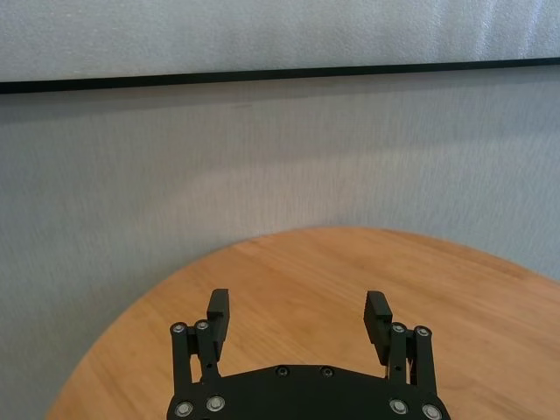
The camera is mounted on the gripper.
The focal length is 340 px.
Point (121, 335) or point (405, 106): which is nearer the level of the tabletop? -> Point (121, 335)
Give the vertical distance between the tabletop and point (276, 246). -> About 0.0 centimeters
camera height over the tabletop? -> About 28.6 centimeters
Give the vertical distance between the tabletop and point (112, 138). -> About 17.7 centimeters
